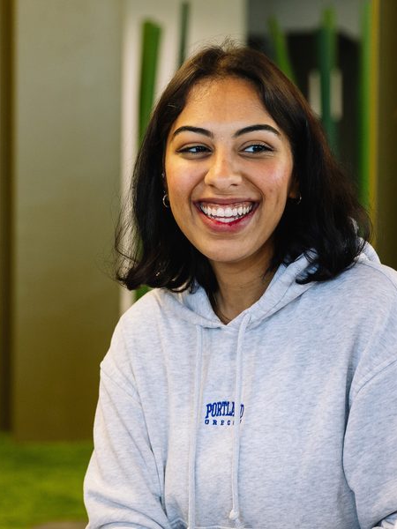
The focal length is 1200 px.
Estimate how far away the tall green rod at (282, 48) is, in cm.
415.2
